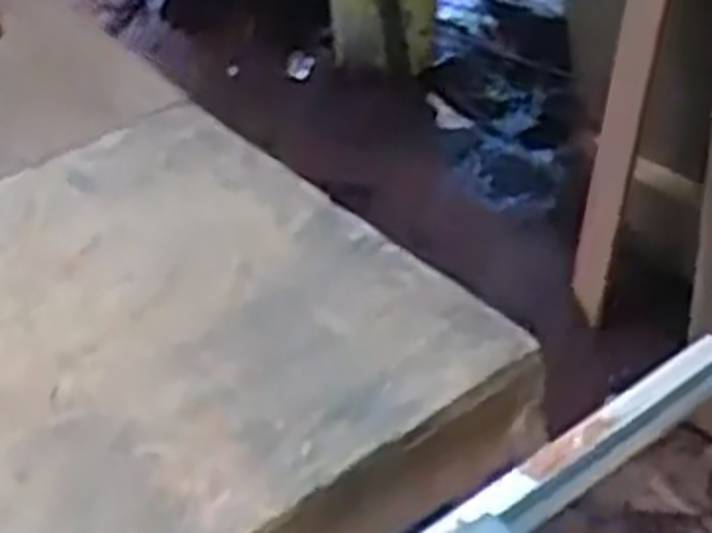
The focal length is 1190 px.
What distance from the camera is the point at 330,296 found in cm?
103.7

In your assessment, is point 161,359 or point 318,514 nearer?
point 318,514

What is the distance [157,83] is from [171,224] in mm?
258

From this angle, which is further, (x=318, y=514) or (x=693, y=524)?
(x=693, y=524)

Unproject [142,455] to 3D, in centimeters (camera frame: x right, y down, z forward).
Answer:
(-16.5, 14.6, 94.9)

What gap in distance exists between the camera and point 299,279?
1.04 metres

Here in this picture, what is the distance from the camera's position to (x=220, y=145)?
1.27m

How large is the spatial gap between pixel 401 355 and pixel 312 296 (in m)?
0.10

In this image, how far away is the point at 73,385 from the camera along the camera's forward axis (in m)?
1.01

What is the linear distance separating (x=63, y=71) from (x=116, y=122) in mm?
113

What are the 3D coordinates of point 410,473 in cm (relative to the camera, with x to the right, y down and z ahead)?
(4.5, 16.5, 96.6)

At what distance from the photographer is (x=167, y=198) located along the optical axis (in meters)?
1.23

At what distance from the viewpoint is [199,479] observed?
0.91 meters

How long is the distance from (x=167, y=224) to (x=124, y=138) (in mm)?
183

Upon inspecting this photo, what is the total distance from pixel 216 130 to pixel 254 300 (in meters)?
0.33

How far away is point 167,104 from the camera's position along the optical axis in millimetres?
1377

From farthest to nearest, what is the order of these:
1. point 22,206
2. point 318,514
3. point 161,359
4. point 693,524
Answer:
point 693,524 → point 22,206 → point 161,359 → point 318,514

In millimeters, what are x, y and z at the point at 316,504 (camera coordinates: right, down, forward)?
(-27, 167, 854)

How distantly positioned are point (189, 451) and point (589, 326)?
1.68 m

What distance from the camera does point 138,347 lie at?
1.03 meters

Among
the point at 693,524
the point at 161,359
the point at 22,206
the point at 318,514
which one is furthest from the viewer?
the point at 693,524

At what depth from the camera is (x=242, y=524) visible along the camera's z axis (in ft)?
2.73

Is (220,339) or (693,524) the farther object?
(693,524)
